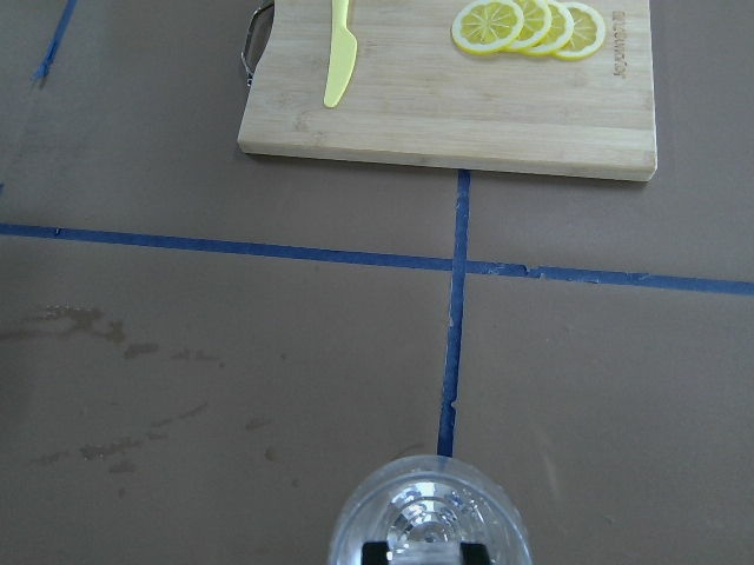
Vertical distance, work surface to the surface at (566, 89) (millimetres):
17
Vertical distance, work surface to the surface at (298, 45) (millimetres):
18
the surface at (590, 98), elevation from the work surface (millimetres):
17
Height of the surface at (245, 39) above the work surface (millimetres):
0
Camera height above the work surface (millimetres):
387
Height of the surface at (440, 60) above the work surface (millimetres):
18
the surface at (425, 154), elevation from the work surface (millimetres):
16
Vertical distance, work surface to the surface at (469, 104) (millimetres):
17
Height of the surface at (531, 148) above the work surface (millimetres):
17
